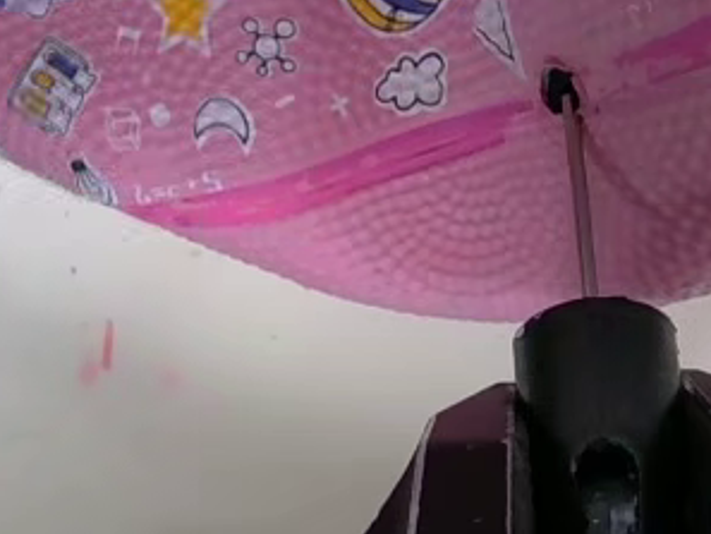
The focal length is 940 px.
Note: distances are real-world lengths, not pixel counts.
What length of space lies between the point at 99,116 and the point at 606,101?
7.1 cm

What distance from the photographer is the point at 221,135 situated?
13.9 centimetres

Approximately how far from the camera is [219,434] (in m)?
0.268

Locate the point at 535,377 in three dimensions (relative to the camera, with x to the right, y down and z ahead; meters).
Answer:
(0.018, 0.011, 0.095)

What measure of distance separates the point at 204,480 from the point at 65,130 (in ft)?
0.508

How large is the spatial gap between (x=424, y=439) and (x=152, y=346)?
204 millimetres

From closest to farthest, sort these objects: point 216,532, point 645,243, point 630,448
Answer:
point 630,448 < point 645,243 < point 216,532

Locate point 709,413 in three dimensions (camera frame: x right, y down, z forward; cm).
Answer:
(3.2, 1.3, 8.2)

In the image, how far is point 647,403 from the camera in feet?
0.284

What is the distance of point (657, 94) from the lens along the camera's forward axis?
10.9cm

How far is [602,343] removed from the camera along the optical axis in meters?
0.092

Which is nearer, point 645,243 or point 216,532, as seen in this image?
point 645,243

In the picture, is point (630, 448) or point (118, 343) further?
point (118, 343)

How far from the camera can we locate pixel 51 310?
0.979ft

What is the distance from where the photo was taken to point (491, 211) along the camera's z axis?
12.4 centimetres

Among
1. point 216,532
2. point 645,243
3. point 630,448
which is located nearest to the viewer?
point 630,448

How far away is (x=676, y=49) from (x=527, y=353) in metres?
0.040

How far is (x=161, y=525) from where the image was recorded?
286mm

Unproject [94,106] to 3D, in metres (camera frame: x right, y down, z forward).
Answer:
(-0.036, -0.022, 0.140)

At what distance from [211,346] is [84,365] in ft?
0.168

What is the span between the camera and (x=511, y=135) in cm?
12.1

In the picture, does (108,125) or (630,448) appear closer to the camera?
(630,448)
